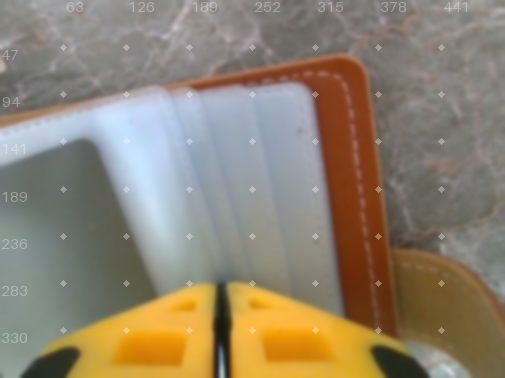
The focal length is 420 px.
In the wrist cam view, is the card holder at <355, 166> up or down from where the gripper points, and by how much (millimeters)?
up by 33
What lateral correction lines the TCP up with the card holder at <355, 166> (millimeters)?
right by 25
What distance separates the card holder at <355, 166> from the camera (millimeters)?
81
